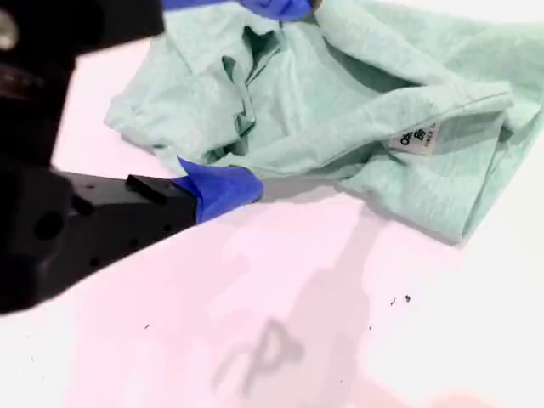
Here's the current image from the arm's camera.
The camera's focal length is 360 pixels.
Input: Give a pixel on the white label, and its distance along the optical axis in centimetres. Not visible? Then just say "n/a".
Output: (x=414, y=138), 13.0cm
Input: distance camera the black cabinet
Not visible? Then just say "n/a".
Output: n/a
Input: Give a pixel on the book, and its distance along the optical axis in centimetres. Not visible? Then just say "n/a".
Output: n/a
